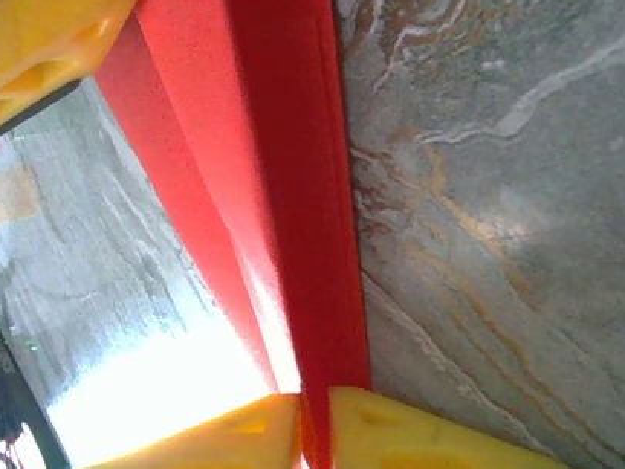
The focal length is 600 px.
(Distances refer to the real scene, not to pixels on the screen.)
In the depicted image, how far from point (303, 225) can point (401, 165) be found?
1.5cm

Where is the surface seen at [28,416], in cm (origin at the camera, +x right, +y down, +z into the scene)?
(-17.2, 11.0, 36.7)

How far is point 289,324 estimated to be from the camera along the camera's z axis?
8.2 cm

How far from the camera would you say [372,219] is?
0.271 ft

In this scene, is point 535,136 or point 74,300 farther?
point 74,300

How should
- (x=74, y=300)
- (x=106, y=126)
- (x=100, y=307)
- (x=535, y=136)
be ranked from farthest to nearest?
(x=74, y=300)
(x=100, y=307)
(x=106, y=126)
(x=535, y=136)

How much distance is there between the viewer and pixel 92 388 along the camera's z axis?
0.787 feet

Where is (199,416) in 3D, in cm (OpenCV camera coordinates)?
(-2.9, 4.6, 15.6)

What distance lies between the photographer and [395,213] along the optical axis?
79 millimetres

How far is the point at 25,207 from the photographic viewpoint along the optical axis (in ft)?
0.818

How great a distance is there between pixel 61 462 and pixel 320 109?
1.138 ft

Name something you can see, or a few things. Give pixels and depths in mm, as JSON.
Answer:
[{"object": "layered paper", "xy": [265, 101], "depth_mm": 71}]

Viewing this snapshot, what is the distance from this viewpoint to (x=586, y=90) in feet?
0.178

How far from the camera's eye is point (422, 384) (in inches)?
3.31

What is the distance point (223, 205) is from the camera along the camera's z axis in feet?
0.293

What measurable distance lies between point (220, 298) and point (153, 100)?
0.041 meters

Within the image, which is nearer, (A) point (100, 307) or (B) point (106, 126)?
(B) point (106, 126)
